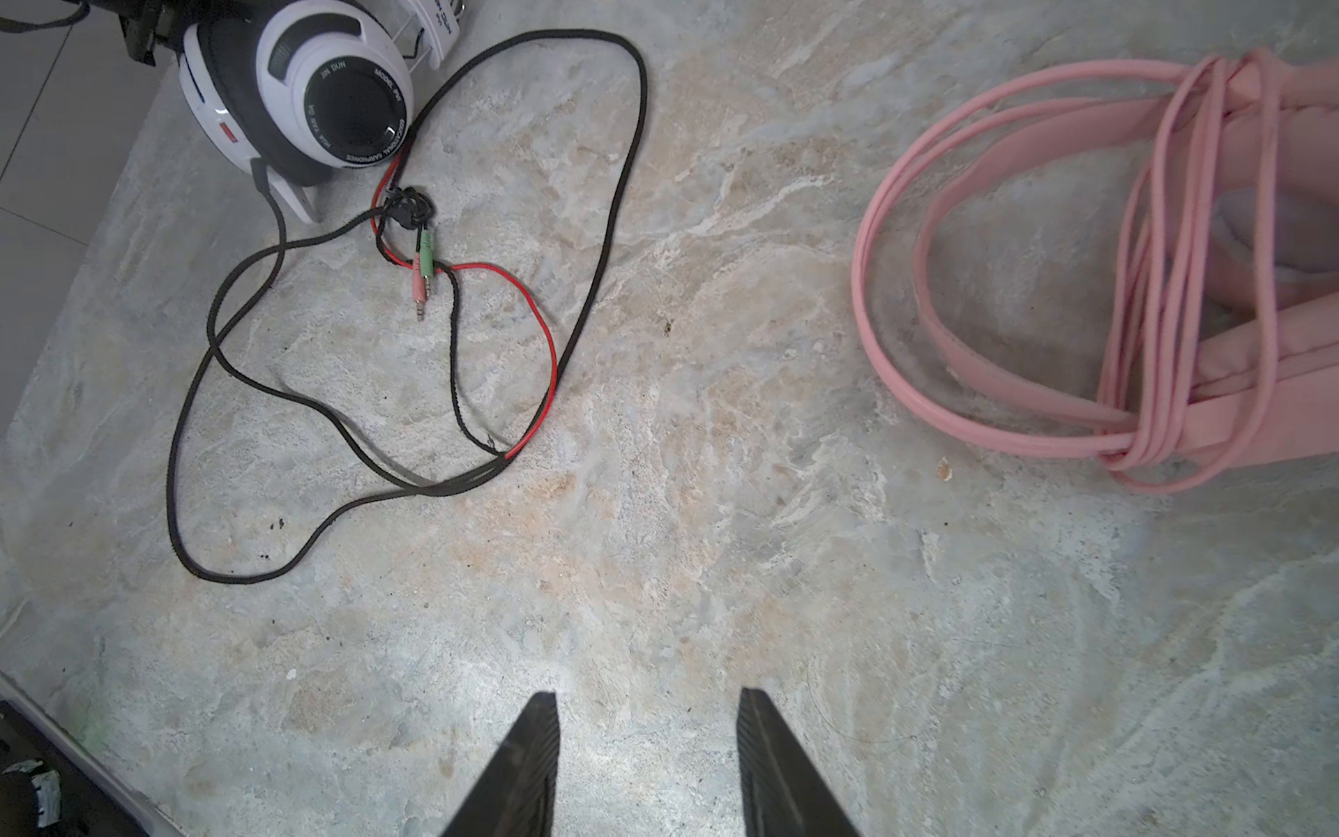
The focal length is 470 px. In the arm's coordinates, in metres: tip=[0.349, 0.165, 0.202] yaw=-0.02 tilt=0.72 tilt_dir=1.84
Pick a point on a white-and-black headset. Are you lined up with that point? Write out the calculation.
White-and-black headset: pixel (295, 77)
Going straight down, the gripper lands at: (719, 615)
Offset right in the image ≈ -0.248 m
Offset up in the image ≈ 0.317 m
Image right, in the arm's axes = (cos(yaw), sin(yaw)) = (cos(-0.02), sin(-0.02)) = (1.000, -0.020)
Image up, in the arm's axes = (-sin(yaw), cos(yaw)) = (0.020, 1.000)
Move = offset right × image right + offset up × image up = -0.248 × (1.000, -0.020) + 0.317 × (0.020, 1.000) = (-0.242, 0.322) m
Goal = tip + move = (0.349, 0.165) + (-0.242, 0.322) = (0.107, 0.487) m
Distance to move = √((-0.242)² + 0.322²) = 0.403 m
Lined up (within 0.02 m)? 0.403 ≥ 0.02, so no
